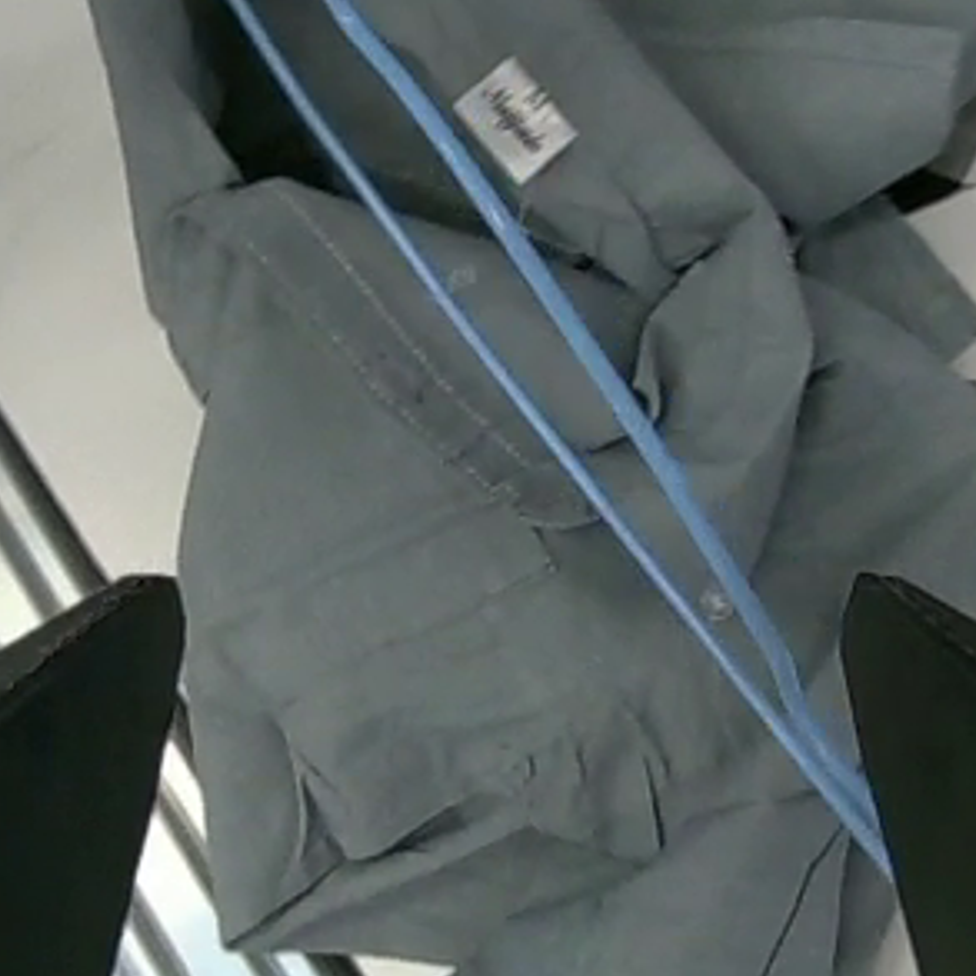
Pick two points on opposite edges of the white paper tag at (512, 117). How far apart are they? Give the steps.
True span ≈ 3.5 cm
Edges: (481, 80), (550, 161)
Apparent span = sqrt((550 - 481)^2 + (161 - 80)^2) = 106 px
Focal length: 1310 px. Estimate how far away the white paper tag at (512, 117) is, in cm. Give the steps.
Depth = focal length * true span / apparent span = 1310 * 3.5 / 106 = 43.3 cm
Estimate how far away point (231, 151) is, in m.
0.449
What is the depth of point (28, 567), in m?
0.518
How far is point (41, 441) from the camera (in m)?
0.532
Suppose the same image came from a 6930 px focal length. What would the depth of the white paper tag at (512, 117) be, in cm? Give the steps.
Depth = focal length * true span / apparent span = 6930 * 3.5 / 106 = 228.8 cm
